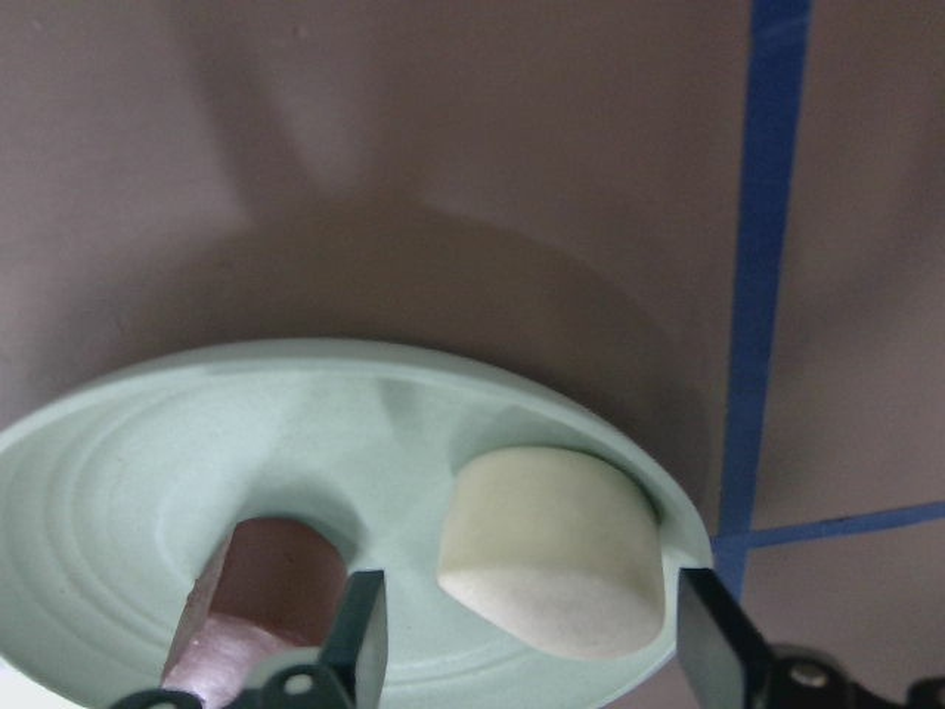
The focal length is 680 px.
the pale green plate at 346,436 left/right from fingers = left: 4.5 cm
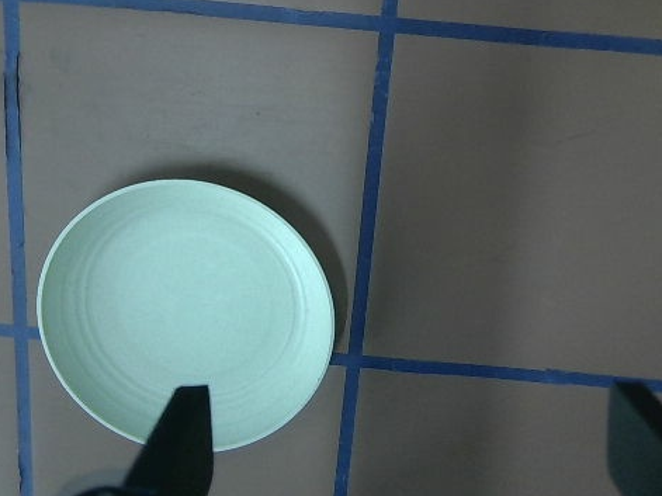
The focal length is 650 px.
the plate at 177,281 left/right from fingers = left: 13.6 cm
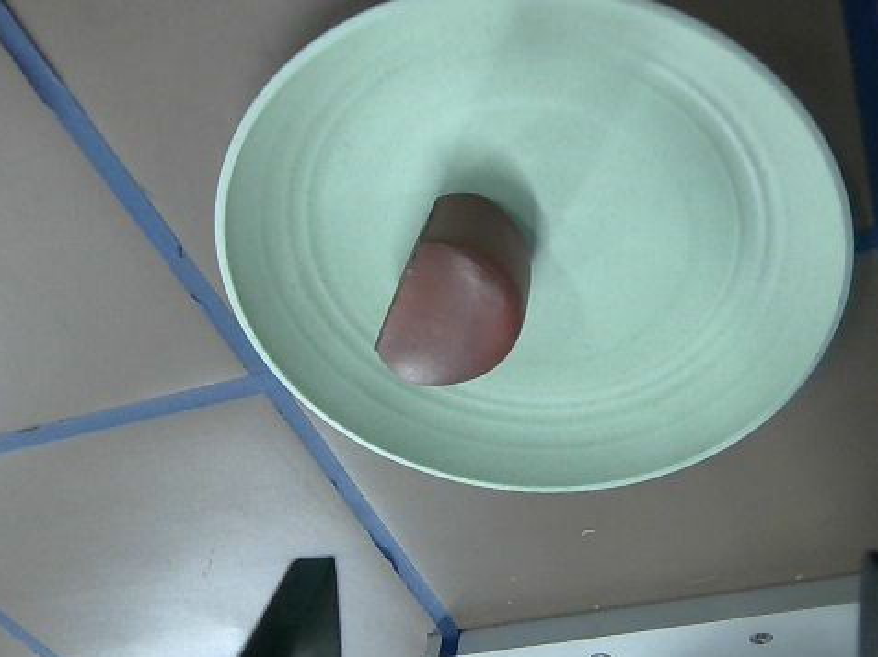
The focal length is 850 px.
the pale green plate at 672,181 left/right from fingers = right: 3.3 cm
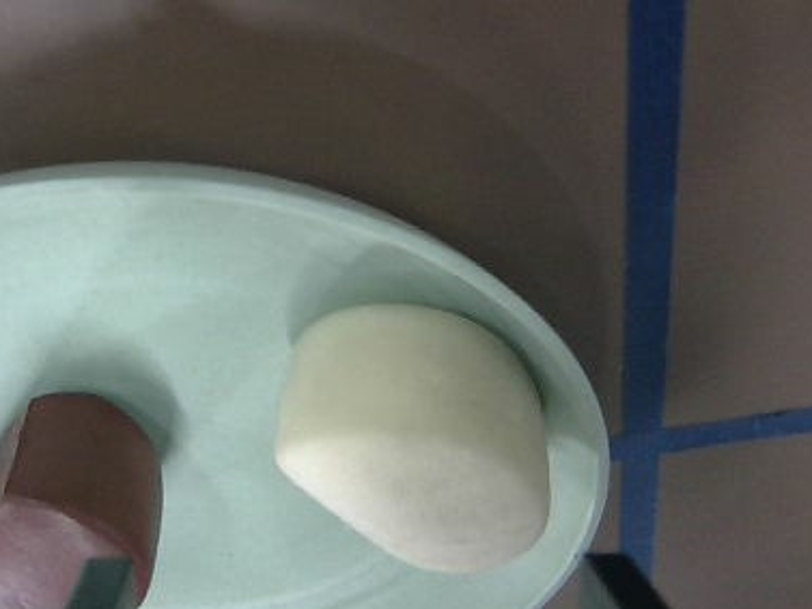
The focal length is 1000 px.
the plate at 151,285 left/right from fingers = left: 3.8 cm
